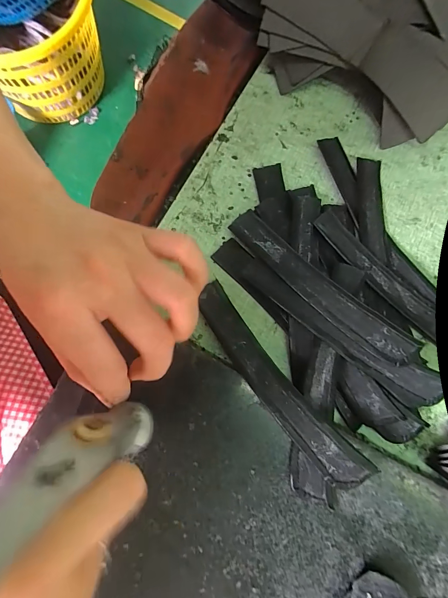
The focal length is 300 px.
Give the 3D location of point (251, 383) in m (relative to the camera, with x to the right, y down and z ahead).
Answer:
(0.018, 0.056, 0.200)

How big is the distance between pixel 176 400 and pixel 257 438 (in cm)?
5.8

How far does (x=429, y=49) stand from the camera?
21.5cm

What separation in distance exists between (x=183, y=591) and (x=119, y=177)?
0.992 feet

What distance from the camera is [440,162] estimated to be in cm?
25.5

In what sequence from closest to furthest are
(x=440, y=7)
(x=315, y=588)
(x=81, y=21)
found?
(x=315, y=588) → (x=440, y=7) → (x=81, y=21)

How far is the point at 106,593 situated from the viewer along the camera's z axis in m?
0.180

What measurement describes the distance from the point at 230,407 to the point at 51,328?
0.118 m

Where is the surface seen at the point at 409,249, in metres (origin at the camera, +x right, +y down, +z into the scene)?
(0.149, -0.040, 0.242)

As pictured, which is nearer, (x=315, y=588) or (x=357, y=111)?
(x=315, y=588)

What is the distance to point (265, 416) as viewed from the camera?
0.643 feet

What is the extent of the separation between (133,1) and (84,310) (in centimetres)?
151.5

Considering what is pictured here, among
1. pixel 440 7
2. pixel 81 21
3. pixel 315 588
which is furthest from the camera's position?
pixel 81 21

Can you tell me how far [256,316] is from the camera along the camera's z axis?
23.1 centimetres

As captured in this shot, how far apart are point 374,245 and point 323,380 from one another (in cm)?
11.3

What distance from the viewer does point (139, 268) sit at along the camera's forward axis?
15.3 centimetres

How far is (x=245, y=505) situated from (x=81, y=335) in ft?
0.481

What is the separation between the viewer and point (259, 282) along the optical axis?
21.7 centimetres

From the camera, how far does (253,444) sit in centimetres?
19.5

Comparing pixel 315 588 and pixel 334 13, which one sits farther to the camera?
pixel 334 13

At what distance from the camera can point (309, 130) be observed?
255 millimetres

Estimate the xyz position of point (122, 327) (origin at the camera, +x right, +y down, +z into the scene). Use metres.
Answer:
(-0.051, 0.014, 0.150)

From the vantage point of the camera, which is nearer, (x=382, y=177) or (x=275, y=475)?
(x=275, y=475)
